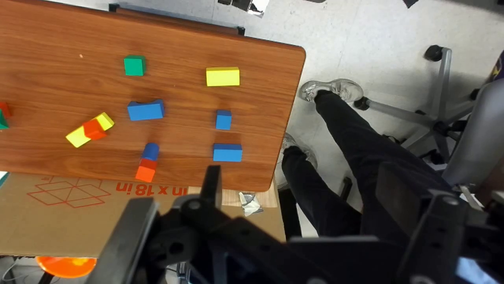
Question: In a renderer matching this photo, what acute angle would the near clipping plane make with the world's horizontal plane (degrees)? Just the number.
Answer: 28

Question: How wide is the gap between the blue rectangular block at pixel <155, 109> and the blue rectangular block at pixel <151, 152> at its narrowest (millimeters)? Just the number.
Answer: 60

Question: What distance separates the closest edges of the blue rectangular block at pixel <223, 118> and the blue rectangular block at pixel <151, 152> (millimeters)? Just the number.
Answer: 126

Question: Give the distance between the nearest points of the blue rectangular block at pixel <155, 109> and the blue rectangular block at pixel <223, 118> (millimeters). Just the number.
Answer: 96

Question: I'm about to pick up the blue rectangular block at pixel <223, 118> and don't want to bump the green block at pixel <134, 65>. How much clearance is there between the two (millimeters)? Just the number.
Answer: 148

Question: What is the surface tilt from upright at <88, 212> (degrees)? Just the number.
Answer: 16

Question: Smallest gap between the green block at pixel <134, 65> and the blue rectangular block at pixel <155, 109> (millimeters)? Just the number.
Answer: 53

